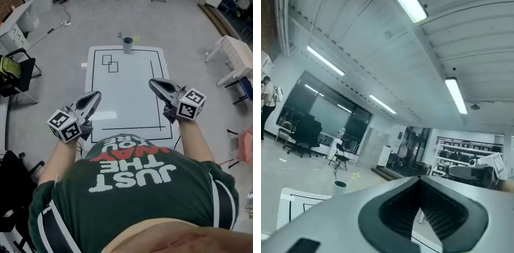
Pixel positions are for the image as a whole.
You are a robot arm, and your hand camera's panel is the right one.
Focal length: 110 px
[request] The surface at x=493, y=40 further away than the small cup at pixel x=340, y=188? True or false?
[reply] True
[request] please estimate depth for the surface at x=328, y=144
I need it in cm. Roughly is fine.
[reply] 456 centimeters
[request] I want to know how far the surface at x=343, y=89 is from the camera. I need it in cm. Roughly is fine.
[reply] 464 centimeters
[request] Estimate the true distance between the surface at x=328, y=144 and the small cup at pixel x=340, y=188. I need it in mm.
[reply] 4640 millimeters
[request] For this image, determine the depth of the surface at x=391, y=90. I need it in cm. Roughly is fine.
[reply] 339 centimeters
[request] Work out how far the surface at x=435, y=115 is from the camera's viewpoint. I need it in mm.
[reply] 3684 millimeters
